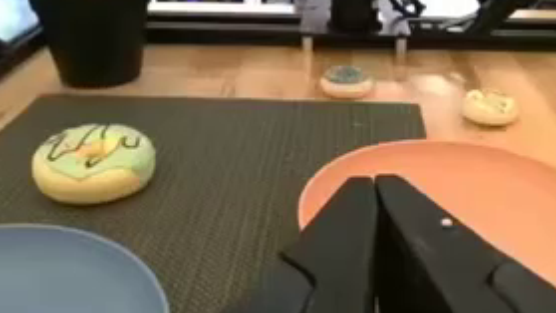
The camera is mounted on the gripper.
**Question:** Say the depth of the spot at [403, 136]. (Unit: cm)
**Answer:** Around 50.4 cm.

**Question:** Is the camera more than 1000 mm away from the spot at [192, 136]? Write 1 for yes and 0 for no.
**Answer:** 0

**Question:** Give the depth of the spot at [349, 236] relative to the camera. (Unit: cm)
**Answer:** Around 8.1 cm.

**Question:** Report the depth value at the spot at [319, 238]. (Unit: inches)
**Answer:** Around 3.2 in.

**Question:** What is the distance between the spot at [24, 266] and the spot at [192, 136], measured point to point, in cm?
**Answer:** Around 18.9 cm.

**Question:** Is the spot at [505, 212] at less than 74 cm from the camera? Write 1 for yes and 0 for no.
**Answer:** 1

